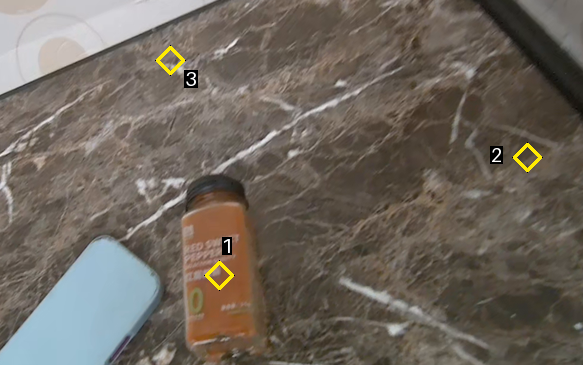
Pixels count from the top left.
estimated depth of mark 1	22.2 cm
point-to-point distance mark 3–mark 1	24.8 cm
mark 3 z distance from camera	39.4 cm
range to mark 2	29.8 cm
